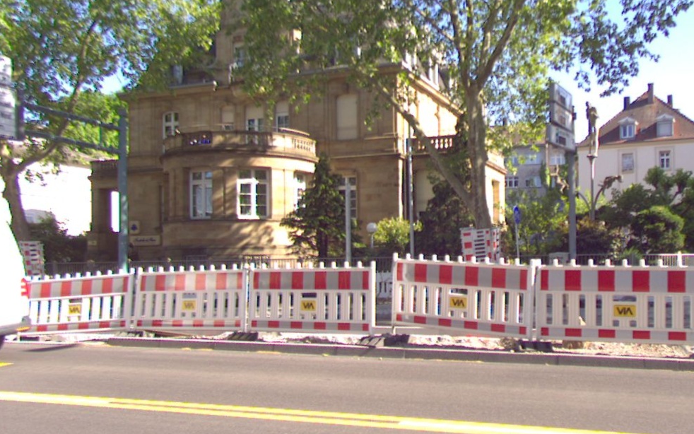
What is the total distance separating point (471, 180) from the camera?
28.0 metres

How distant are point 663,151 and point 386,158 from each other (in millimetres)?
36952

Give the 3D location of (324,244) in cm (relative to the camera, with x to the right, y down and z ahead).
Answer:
(-93, 117, 3057)

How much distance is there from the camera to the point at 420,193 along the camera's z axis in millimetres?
35266

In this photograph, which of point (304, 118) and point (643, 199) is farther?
point (304, 118)

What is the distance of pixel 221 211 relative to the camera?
33.6m

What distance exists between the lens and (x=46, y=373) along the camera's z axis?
9.12 meters

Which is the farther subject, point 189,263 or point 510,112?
point 189,263

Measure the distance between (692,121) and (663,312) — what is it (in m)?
46.9

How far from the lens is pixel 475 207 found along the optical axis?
23038 mm

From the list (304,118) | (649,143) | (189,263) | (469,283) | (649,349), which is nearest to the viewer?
(469,283)

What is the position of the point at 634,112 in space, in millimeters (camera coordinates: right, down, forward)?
(27027, -9653, 64144)

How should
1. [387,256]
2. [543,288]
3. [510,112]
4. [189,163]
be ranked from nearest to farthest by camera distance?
[543,288] < [510,112] < [387,256] < [189,163]

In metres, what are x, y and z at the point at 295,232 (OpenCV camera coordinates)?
(-2.43, 0.73, 34.58)

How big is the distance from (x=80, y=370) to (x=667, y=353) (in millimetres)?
8137

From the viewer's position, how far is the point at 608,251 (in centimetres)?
2566

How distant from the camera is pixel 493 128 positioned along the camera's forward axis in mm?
28108

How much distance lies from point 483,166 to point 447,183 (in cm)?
540

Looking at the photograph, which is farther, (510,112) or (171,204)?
(171,204)

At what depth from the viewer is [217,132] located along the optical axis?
33.8 meters

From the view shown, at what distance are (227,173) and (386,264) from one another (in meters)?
9.09

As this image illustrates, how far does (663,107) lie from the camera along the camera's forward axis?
62925 mm

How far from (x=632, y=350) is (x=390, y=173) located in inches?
993
